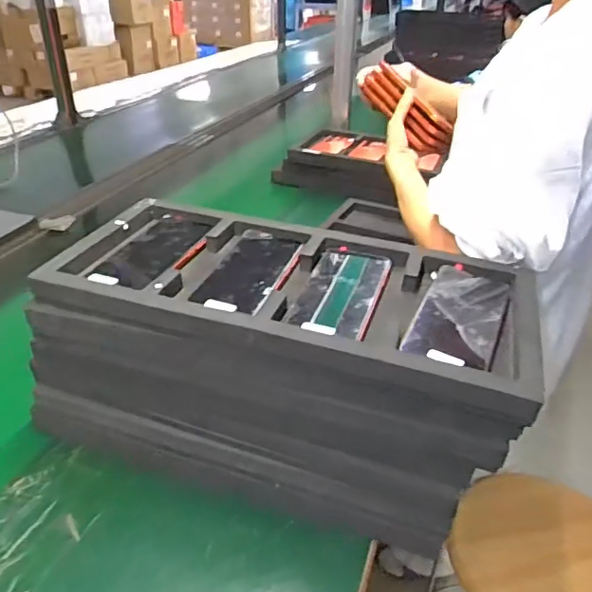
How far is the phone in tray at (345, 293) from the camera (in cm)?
56.1
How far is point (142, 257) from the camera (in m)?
0.602
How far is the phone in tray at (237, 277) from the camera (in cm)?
58.2
